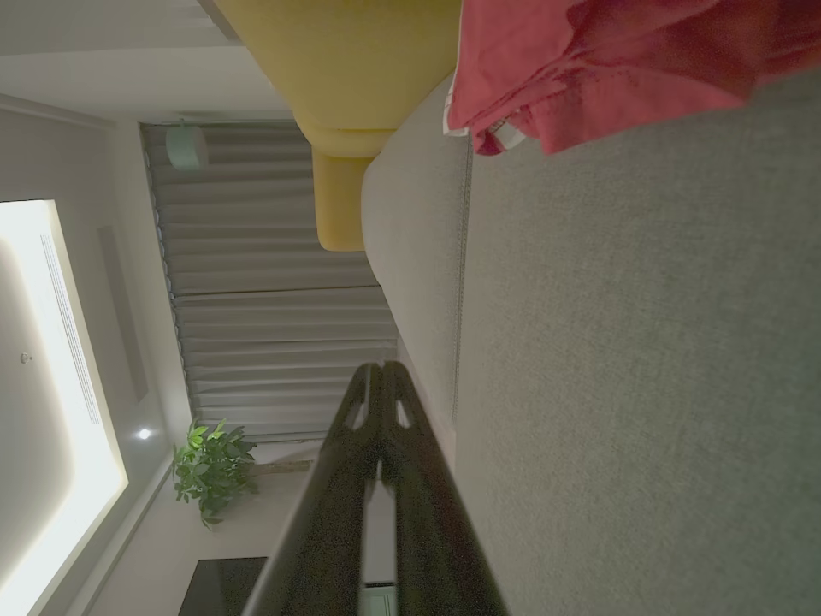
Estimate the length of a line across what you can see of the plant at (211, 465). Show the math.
Real size ≈ 62.8 cm
Edge pixels: (188, 437), (236, 496)
Apparent size = √((236 - 188)² + (496 - 437)²) = 76 px
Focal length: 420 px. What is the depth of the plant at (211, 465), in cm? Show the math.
Depth = focal length × real size / apparent size = 420 × 62.8 / 76 = 347.1 cm
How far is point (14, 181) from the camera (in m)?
2.368
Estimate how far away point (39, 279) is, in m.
2.407
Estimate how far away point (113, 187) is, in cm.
329.7
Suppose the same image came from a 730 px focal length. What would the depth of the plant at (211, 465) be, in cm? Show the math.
Depth = focal length × real size / apparent size = 730 × 62.8 / 76 = 603.2 cm
